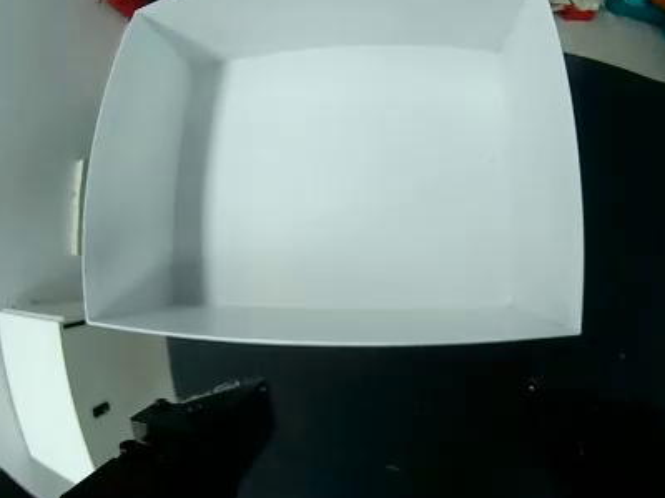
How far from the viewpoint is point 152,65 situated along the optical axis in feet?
1.005

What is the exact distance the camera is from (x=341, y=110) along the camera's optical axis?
354 millimetres

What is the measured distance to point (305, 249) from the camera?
0.354 m

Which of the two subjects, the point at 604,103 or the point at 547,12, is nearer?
the point at 547,12

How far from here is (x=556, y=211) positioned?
0.710ft

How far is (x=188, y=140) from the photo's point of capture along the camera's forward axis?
38.3 cm

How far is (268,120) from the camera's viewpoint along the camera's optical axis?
36.7 centimetres

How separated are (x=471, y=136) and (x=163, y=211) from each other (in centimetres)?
34.0

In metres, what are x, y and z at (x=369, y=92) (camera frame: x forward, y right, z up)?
(0.349, 0.035, 0.169)

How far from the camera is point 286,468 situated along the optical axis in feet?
1.158

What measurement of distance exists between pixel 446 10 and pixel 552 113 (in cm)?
16.0

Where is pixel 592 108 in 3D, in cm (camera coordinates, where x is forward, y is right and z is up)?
(30.5, 29.5, 17.3)

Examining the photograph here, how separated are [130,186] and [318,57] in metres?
0.245

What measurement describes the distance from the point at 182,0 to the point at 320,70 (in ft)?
0.583

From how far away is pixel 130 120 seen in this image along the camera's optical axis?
29.1 centimetres

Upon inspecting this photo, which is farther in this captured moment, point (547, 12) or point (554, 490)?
point (554, 490)

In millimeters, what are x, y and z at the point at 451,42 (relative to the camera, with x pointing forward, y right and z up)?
(328, 122, 235)

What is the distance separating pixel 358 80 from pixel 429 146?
0.109 m

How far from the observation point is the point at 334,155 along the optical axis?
353 mm

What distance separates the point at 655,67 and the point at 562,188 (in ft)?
4.968

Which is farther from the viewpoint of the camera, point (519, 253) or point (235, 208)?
point (235, 208)
